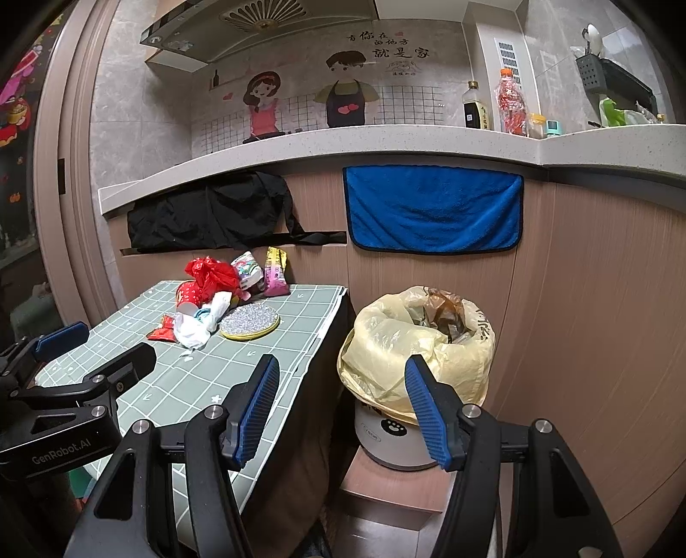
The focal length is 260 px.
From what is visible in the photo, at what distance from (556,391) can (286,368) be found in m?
0.456

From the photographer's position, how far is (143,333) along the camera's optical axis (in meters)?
0.431

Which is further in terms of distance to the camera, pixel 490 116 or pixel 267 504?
pixel 490 116

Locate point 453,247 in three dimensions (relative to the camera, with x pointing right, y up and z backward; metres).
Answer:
(0.220, 0.087, -0.483)

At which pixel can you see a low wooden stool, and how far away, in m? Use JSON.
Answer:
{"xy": [386, 485], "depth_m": 0.411}

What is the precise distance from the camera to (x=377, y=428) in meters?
0.408

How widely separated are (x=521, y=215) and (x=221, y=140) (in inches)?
51.11

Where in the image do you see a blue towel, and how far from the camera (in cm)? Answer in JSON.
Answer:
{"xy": [433, 208], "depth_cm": 46.5}

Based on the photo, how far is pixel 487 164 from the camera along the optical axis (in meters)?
0.411

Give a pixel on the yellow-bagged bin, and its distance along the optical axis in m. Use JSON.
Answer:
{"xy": [414, 344], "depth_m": 0.336}

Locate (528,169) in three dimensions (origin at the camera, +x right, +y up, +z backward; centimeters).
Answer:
(37.2, 24.2, -38.7)

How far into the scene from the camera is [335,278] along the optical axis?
0.582m

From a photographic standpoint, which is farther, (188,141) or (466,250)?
(188,141)

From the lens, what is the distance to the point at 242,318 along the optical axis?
17.46 inches

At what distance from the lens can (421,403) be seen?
0.090 m

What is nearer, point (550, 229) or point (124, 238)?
point (550, 229)

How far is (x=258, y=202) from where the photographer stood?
538mm

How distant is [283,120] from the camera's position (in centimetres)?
96.8

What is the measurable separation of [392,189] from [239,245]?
14.74 inches

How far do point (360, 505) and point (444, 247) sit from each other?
1.861 ft
